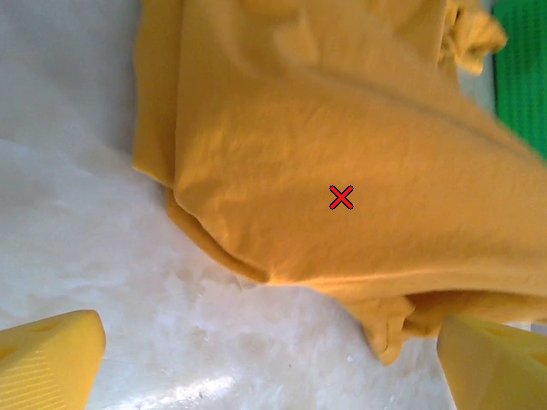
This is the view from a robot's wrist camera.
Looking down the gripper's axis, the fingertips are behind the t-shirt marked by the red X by 9 cm.
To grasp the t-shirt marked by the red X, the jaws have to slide right.
